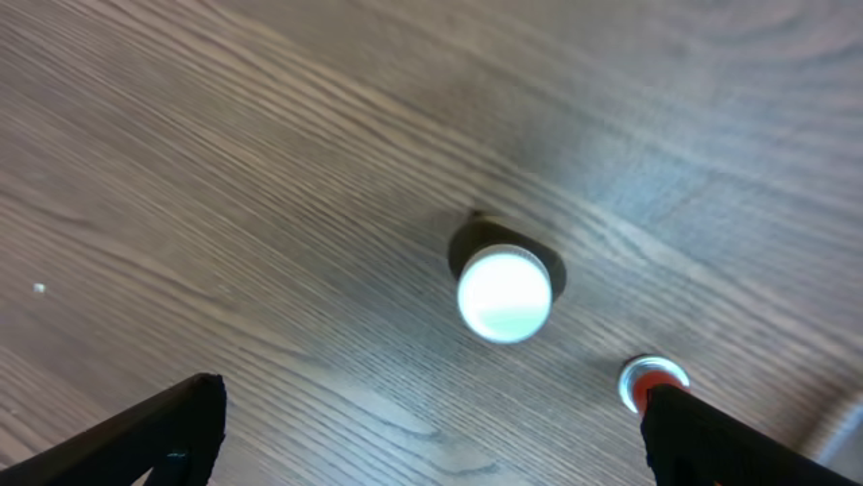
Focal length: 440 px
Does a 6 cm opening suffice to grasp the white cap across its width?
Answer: yes
